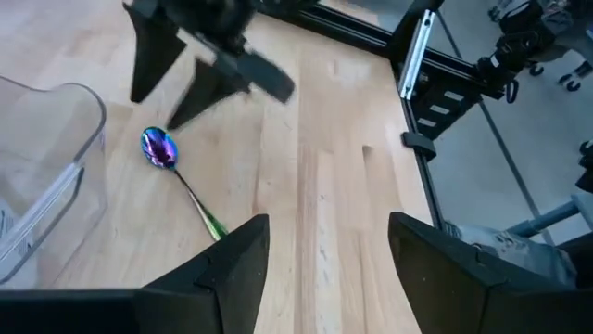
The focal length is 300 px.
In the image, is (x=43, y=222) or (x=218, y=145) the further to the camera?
(x=218, y=145)

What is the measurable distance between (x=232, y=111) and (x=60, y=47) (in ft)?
0.648

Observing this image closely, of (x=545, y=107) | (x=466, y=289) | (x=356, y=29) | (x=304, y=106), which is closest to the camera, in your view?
(x=466, y=289)

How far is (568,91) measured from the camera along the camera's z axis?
3.441 meters

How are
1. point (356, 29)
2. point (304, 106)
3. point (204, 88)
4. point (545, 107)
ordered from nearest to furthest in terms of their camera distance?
point (204, 88) → point (304, 106) → point (356, 29) → point (545, 107)

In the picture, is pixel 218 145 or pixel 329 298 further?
pixel 218 145

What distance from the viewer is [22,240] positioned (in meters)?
0.148

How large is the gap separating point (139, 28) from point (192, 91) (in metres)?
0.063

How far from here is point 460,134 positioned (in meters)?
2.148

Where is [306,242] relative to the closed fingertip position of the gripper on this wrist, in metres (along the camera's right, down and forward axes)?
(-0.003, 0.053, 0.192)

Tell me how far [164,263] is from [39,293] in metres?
0.233

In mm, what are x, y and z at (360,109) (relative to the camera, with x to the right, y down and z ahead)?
(95, -92, 459)

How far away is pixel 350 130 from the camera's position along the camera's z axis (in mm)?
423

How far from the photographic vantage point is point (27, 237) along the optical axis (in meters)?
0.151

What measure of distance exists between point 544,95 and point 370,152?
378.5 centimetres

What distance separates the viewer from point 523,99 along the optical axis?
2902 mm

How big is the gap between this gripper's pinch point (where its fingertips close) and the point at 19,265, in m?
0.166

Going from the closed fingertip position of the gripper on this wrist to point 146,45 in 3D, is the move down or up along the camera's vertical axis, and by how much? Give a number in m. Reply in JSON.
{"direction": "up", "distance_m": 0.122}

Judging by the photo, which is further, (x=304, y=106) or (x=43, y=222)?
(x=304, y=106)

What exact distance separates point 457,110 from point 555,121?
10.117 feet

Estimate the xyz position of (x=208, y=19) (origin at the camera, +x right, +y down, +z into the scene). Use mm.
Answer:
(-68, -113, 224)

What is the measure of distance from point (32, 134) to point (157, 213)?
5.29 inches

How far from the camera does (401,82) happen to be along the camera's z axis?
529mm

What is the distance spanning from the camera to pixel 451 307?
69 mm

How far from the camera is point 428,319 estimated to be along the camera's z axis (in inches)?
3.15

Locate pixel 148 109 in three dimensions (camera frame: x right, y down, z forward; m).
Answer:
(-0.163, -0.066, 0.325)

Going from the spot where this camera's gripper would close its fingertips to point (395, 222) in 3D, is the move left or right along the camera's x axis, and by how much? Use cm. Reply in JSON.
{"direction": "right", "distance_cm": 2.2}
